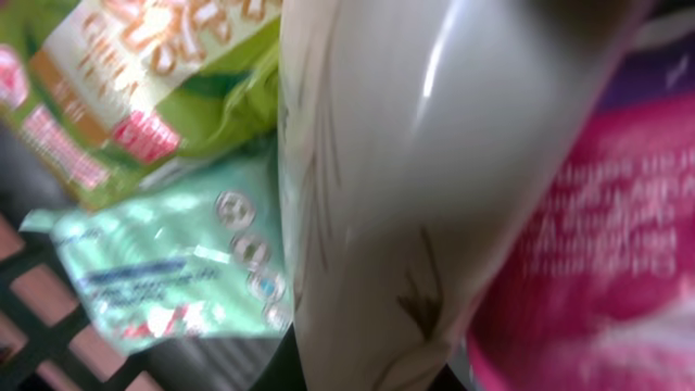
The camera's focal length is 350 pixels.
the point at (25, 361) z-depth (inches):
5.7
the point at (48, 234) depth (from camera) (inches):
6.5
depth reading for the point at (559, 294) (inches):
4.6
